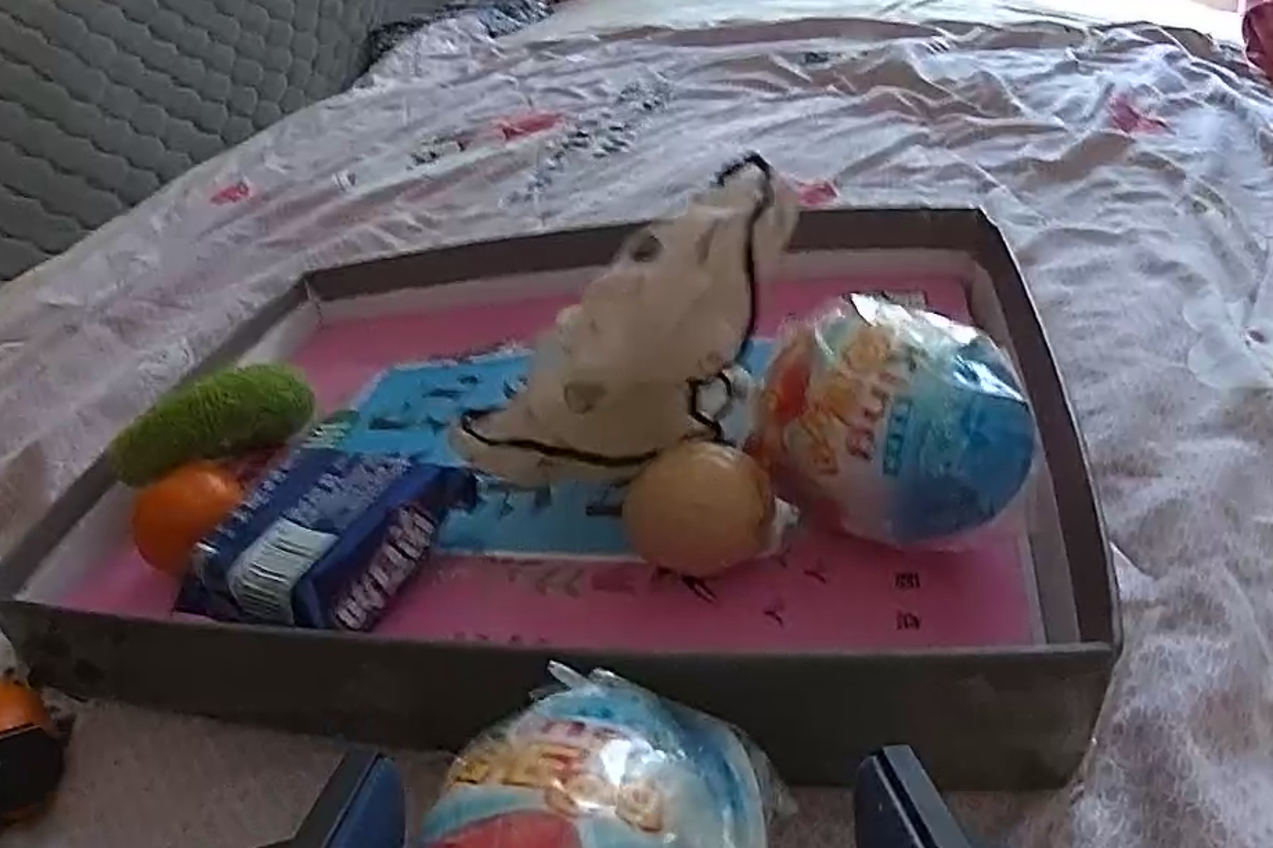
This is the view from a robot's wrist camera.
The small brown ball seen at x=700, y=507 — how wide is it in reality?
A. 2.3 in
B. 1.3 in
B

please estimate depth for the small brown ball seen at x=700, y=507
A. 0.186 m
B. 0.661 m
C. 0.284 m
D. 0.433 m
A

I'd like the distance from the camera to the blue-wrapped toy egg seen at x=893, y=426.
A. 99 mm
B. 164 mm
B

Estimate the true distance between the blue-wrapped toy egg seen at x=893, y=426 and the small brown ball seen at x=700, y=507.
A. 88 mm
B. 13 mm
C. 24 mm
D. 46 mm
D

